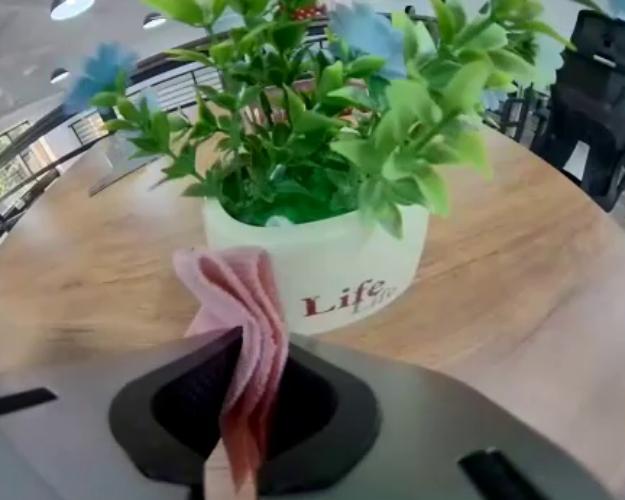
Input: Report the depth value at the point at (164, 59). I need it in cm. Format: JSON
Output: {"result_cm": 47.8}
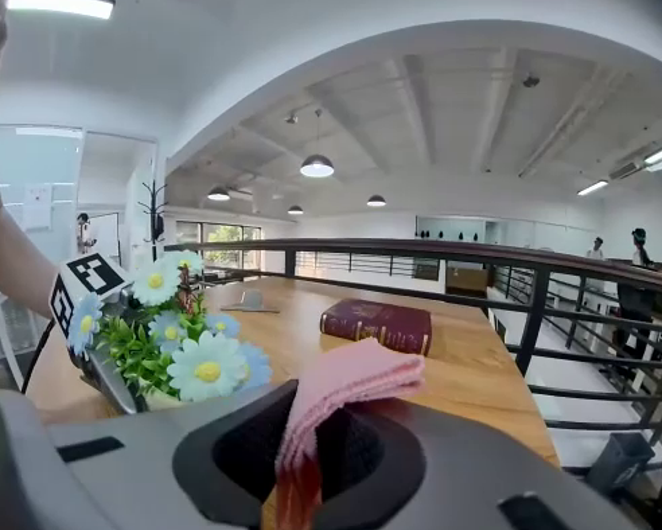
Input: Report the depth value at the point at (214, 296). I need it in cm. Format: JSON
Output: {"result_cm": 63.9}
